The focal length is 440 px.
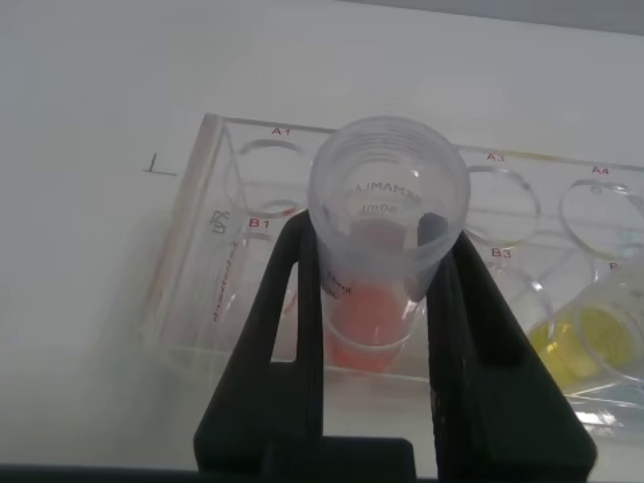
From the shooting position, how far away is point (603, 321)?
13.8 centimetres

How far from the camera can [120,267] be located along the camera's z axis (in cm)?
20.2

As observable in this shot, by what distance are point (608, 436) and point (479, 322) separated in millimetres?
134

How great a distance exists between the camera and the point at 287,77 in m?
0.26

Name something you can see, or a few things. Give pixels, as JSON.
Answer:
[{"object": "clear tube rack", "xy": [219, 228]}]

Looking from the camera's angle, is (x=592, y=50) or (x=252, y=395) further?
(x=592, y=50)

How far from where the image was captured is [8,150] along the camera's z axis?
0.23 m

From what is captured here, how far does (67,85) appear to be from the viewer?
0.26m

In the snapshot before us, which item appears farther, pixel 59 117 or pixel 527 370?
pixel 59 117

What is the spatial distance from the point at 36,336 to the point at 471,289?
0.18 metres

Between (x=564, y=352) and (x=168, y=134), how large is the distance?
0.21 m

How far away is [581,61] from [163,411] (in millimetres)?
309

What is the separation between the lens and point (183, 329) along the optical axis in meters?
0.19

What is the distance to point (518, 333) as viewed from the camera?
0.265 ft

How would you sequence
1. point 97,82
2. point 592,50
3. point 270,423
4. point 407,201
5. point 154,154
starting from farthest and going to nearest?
point 592,50
point 97,82
point 154,154
point 407,201
point 270,423

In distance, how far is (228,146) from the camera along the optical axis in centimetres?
23.4

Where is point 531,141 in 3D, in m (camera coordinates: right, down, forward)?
(0.118, -0.056, 0.241)

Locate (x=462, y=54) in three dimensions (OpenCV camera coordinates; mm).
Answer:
(89, -118, 273)
